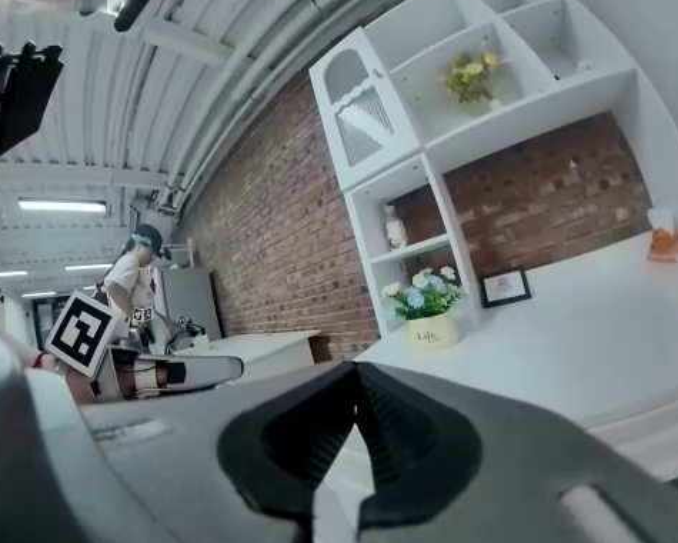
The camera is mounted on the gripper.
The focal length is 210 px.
farthest of the point at 251,222 and the point at 300,100: point at 251,222
farthest of the point at 246,123 and the point at 224,102: point at 246,123
farthest of the point at 191,310 and the point at 210,366: point at 191,310
the point at 191,310 to the point at 251,222 dist (cm): 118
the point at 246,123 to the point at 229,79 straight line (cm): 55
the point at 224,102–the point at 210,366 distance (cm): 206
